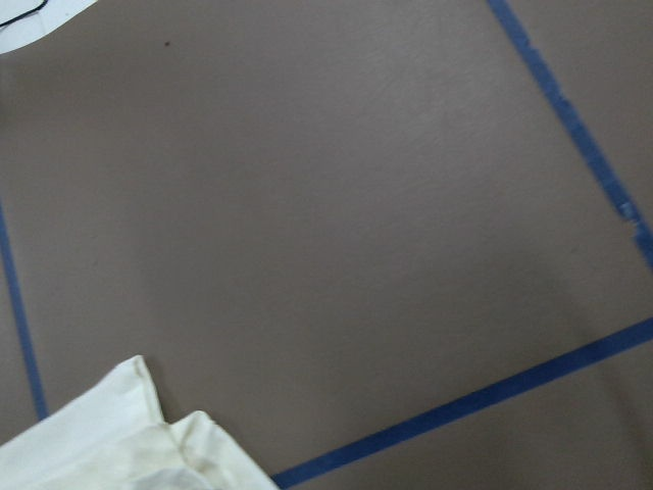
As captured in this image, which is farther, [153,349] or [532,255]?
[153,349]

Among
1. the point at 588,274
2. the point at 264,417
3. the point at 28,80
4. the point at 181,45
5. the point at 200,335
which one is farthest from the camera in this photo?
the point at 28,80

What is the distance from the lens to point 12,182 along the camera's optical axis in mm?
385

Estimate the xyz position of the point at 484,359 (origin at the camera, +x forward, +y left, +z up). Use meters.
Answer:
(0.263, -0.087, -0.065)

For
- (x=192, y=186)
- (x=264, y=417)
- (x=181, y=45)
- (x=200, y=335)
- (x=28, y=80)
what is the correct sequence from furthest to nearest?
(x=28, y=80), (x=181, y=45), (x=192, y=186), (x=200, y=335), (x=264, y=417)

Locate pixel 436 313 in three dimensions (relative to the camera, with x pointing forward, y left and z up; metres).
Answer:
(0.274, -0.063, -0.041)

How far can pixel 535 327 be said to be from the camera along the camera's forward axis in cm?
25.9

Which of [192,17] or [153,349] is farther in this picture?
[192,17]

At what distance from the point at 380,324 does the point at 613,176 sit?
15.5 cm

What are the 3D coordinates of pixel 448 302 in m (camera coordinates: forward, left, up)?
(0.274, -0.070, -0.034)

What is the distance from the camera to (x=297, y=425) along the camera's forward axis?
0.925 feet

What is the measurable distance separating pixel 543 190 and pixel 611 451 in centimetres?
14.2

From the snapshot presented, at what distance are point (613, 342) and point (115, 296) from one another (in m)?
0.31

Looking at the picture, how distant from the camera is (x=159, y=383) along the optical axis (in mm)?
313

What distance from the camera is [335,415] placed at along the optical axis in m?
0.28

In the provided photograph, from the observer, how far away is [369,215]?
297 mm

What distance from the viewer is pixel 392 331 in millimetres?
279

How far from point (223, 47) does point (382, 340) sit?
24.3cm

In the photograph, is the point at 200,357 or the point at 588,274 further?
the point at 200,357

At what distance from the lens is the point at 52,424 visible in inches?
12.98

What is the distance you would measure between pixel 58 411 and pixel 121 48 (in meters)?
0.28

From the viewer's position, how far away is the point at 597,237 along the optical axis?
0.849 feet

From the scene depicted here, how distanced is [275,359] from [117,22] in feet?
1.00
